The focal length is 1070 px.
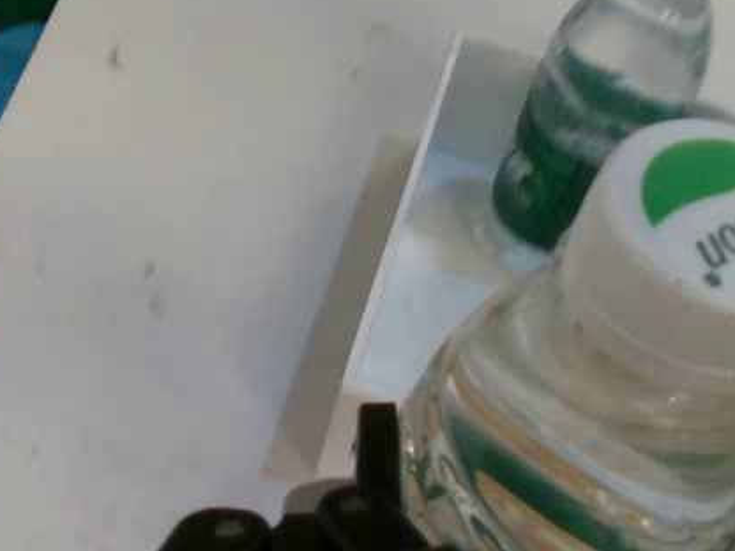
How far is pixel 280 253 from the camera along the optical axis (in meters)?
0.494

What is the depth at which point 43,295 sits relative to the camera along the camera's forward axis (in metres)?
0.464

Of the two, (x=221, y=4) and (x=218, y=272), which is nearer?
(x=218, y=272)

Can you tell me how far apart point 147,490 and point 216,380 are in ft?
0.182

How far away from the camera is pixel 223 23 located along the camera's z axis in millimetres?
575

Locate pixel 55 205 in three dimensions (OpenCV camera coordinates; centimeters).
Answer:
(-14.4, -3.2, 49.2)

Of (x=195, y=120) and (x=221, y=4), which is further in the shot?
(x=221, y=4)

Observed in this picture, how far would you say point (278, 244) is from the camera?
0.498 metres

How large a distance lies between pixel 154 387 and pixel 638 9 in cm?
24.2

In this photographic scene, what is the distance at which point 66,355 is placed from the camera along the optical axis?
44.9cm

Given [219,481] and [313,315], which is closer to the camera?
[219,481]

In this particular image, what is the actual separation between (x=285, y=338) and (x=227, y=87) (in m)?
0.152

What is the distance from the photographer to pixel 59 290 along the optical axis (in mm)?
467

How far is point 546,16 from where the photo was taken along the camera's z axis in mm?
614

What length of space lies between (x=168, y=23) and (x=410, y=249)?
18.8 centimetres

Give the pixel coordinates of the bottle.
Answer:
(624,428)

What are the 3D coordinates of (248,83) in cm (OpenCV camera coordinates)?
(-6.2, -10.0, 55.2)

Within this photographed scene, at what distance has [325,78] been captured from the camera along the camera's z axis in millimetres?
562
